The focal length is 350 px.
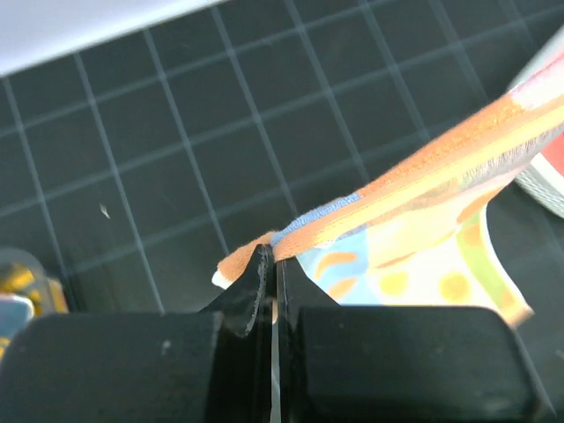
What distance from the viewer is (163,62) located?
1.626ft

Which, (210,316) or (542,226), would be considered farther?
(542,226)

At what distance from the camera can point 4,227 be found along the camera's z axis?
45.5cm

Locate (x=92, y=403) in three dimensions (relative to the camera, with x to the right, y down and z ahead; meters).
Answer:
(-0.016, 0.016, 0.029)

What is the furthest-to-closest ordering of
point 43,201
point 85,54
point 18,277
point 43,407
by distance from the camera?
point 85,54, point 43,201, point 18,277, point 43,407

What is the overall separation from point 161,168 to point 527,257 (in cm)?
51.6

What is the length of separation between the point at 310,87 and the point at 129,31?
27.7 cm

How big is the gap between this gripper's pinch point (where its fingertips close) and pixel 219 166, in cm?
34.7

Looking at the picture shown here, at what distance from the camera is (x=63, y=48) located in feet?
1.609

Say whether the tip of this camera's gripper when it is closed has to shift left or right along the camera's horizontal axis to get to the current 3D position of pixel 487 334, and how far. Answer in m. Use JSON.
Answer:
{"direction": "right", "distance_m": 0.023}

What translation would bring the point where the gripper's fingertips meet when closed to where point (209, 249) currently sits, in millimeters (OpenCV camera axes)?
(-94, 30, 310)

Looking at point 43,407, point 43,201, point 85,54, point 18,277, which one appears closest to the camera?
point 43,407

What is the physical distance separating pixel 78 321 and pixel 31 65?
24.01 inches

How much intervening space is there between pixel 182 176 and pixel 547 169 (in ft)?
1.479

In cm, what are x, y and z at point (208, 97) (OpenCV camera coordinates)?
(-10.6, -16.5, 49.0)

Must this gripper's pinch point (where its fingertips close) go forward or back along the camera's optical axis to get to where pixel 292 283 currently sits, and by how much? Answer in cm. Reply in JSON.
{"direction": "back", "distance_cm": 4.8}

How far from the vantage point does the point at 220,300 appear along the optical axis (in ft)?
0.297

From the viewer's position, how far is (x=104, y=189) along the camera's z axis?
466 millimetres

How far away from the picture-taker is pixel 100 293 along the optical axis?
0.447 m

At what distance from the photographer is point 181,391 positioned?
0.097 feet

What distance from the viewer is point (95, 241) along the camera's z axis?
17.95 inches

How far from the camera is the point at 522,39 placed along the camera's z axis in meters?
0.515

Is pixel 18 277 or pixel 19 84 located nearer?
pixel 18 277

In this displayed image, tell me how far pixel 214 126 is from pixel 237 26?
0.158 meters

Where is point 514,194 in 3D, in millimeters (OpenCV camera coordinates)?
(325, -27, 481)

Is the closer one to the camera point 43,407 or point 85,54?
point 43,407

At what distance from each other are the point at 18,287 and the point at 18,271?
0.062 feet
